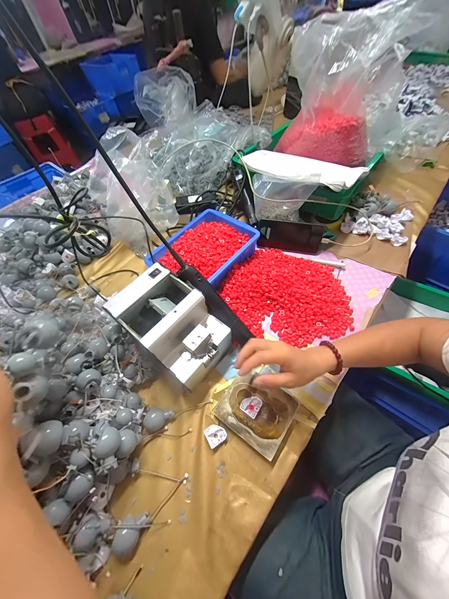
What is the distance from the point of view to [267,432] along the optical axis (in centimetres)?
35.6

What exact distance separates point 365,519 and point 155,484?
1.049ft

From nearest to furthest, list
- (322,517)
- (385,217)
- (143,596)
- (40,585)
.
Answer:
(40,585) < (143,596) < (322,517) < (385,217)

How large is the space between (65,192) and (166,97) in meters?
0.740

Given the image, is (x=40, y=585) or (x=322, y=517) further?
(x=322, y=517)

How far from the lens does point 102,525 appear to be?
299 millimetres

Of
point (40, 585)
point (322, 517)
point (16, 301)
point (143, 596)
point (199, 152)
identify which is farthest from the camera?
point (199, 152)

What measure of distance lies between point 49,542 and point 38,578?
0.68 inches

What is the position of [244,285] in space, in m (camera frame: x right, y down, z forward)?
(0.047, -0.033, 0.507)

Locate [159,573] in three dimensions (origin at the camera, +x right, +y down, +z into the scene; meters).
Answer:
(-0.089, 0.372, 0.301)

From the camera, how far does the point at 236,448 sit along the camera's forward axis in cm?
37.2

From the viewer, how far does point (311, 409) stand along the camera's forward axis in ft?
1.299

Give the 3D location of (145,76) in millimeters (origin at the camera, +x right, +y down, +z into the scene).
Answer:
(-363, -1029, 1022)

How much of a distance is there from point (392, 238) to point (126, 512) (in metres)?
0.828

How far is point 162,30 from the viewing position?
1.023 metres

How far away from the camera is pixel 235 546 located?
0.314 metres

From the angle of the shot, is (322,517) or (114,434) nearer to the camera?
(114,434)

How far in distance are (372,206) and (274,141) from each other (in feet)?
1.671

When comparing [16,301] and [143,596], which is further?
[16,301]

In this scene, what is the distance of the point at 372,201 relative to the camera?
2.195 ft

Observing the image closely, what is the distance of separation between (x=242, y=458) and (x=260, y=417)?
70 millimetres

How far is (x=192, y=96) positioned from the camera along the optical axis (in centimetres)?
103.5

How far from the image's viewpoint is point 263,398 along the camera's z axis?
38.4 centimetres
